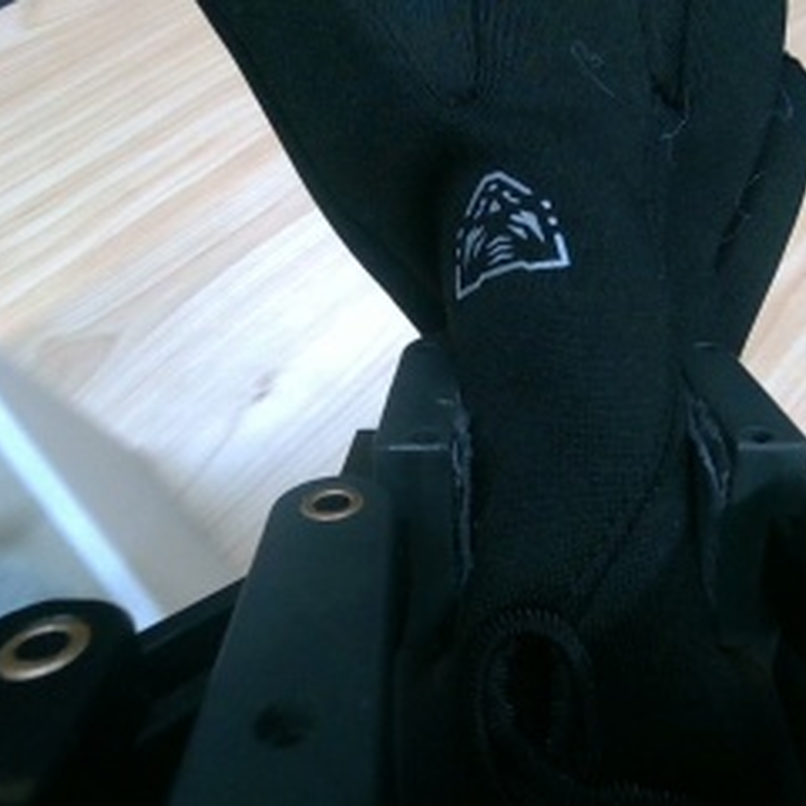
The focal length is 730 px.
the glove depth estimate - 10 centimeters
distance camera to the small white emblem - 10 centimeters
